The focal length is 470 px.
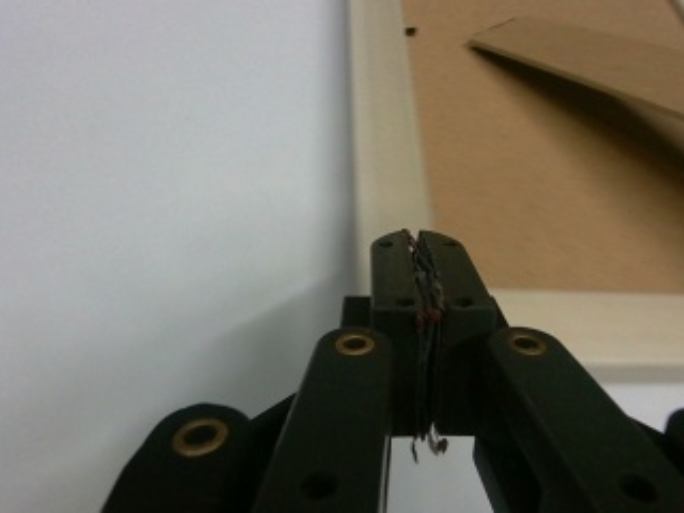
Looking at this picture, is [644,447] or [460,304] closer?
[644,447]

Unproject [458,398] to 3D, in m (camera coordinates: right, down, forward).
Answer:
(0.020, 0.025, 0.079)

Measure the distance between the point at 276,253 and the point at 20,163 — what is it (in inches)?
3.65

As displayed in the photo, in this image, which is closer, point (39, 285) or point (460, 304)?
point (460, 304)

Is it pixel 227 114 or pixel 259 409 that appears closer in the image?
pixel 259 409

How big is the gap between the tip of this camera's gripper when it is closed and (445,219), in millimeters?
61

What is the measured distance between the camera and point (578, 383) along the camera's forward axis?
0.062 metres

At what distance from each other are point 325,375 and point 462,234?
110 millimetres

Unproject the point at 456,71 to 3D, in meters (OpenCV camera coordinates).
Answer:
(0.052, -0.083, 0.206)

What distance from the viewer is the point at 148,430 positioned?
12.3 centimetres

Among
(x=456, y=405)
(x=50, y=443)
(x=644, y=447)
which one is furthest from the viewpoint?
(x=50, y=443)

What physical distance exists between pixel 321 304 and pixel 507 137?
0.353 feet

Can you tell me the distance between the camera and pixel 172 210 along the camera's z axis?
0.158m

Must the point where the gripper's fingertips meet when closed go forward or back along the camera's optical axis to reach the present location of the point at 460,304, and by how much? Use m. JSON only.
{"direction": "back", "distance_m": 0.031}

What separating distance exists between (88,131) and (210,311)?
8.6 centimetres

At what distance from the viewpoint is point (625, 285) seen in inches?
6.19

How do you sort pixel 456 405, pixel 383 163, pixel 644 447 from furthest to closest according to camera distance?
pixel 383 163 > pixel 456 405 > pixel 644 447

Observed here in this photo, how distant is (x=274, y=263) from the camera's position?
152 mm

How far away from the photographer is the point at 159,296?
0.468 feet

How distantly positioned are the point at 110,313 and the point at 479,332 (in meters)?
0.109

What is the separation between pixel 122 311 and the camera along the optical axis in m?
0.139

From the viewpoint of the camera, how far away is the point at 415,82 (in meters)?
0.199

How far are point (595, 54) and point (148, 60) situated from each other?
7.54 inches

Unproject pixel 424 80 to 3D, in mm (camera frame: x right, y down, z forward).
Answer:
(36, -77, 200)

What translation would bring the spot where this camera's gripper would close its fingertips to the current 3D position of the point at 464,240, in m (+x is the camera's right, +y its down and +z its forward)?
(0.027, -0.013, 0.050)

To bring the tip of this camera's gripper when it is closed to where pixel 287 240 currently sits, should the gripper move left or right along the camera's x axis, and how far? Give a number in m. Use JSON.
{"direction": "left", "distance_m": 0.035}

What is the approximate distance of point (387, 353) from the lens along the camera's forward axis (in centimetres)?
7.1
